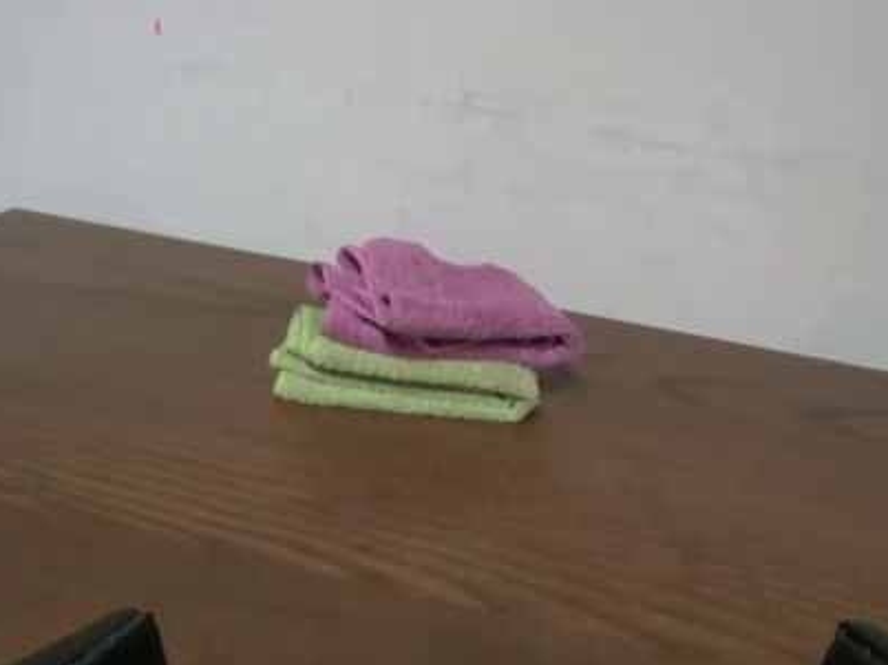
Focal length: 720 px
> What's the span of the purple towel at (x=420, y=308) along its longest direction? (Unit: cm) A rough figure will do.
17 cm.
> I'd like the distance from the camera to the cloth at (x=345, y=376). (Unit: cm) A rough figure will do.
The cloth at (x=345, y=376) sits about 44 cm away.
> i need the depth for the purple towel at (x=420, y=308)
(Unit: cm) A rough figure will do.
It's roughly 42 cm from the lens.
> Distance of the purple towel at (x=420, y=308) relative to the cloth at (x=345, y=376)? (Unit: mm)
~64 mm
